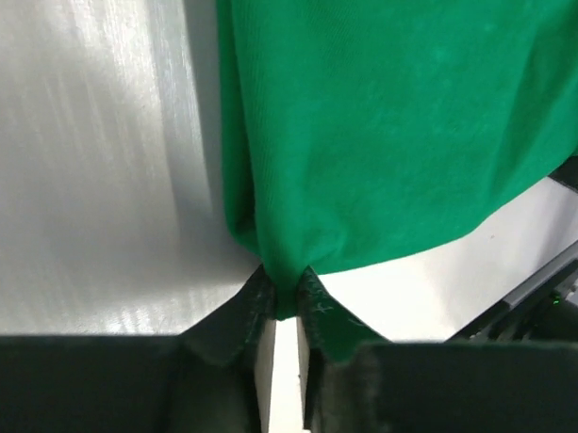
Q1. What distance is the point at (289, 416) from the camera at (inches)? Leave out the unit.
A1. 9

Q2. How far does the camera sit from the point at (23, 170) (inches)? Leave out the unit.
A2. 4

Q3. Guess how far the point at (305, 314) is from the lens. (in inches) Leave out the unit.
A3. 4

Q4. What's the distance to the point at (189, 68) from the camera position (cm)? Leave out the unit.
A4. 10

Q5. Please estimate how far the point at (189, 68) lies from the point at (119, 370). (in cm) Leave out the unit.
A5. 9

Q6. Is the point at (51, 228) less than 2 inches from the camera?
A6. No.

